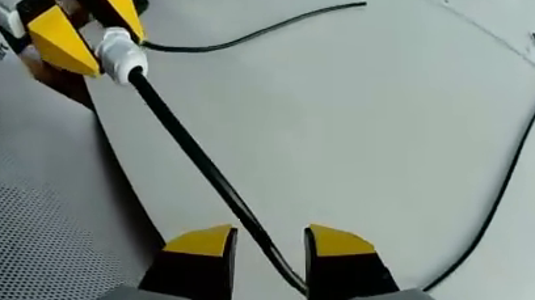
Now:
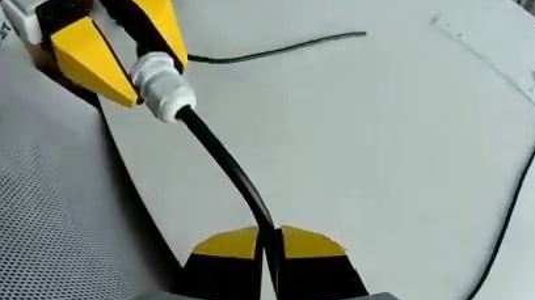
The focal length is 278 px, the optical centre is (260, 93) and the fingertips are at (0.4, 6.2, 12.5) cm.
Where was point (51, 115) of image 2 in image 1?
[47, 118]
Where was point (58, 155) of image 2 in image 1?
[54, 153]
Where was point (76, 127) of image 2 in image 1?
[71, 127]
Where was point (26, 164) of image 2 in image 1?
[24, 162]
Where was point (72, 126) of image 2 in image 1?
[67, 126]
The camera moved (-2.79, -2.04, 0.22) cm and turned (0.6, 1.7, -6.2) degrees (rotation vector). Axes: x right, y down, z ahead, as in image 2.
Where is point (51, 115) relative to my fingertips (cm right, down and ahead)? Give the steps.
In image 1: (47, 118)
Lens distortion: too large to triangulate
Estimated depth ≈ 24.2 cm
Right of the camera ≈ -23.0 cm
Down from the camera ≈ 2.5 cm
Offset = (right, down, depth) − fingertips = (-23.0, 2.5, 24.2) − (0.4, 6.2, 12.5) = (-23.4, -3.7, 11.7) cm
Between the fingers? no
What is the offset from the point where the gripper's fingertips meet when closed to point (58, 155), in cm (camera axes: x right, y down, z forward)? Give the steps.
In image 1: (54, 153)
Lens distortion: too large to triangulate
Estimated depth ≈ 22.1 cm
Right of the camera ≈ -20.4 cm
Down from the camera ≈ 6.2 cm
Offset = (right, down, depth) − fingertips = (-20.4, 6.2, 22.1) − (0.4, 6.2, 12.5) = (-20.8, 0.0, 9.6) cm
Between the fingers? no
